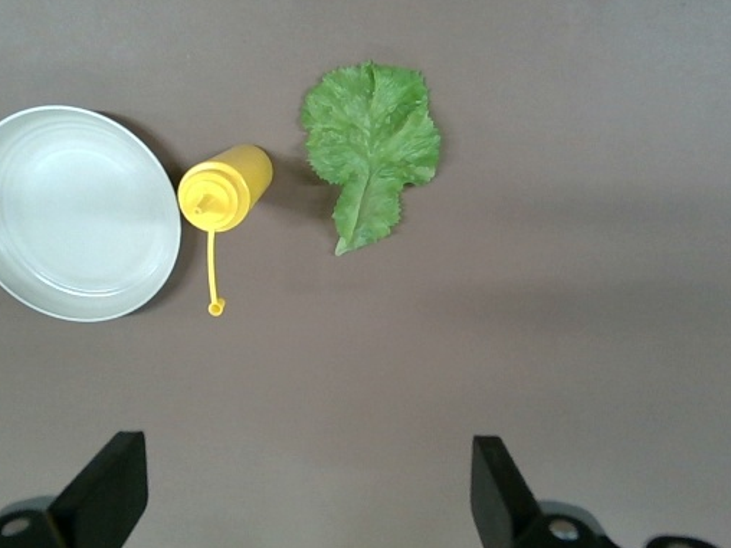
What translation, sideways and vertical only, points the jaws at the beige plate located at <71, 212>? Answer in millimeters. 245 mm left, 50 mm up
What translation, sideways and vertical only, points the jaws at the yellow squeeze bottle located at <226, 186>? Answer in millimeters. 67 mm left, 75 mm up
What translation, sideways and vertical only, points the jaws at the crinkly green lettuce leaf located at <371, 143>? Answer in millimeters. 32 mm right, 110 mm up
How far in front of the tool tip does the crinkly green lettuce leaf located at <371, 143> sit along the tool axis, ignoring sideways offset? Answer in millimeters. roughly 330 mm
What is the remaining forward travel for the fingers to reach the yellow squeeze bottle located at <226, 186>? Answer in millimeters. roughly 205 mm
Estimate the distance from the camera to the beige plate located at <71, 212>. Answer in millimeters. roughly 513 mm
